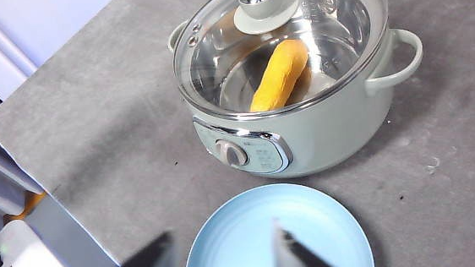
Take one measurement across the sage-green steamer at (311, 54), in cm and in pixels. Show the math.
Physical size ≈ 24.2 cm
Edge pixels: (198, 136), (386, 0)
Apparent size = √((386 − 198)² + (136 − 0)²) = 232 px
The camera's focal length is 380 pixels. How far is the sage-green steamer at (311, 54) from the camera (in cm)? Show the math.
Depth = focal length × physical size / apparent size = 380 × 24.2 / 232 = 39.6 cm
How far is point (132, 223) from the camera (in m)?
0.528
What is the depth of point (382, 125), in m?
0.468
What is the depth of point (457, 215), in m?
0.385
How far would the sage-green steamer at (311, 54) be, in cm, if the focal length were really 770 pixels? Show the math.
Depth = focal length × physical size / apparent size = 770 × 24.2 / 232 = 80.3 cm
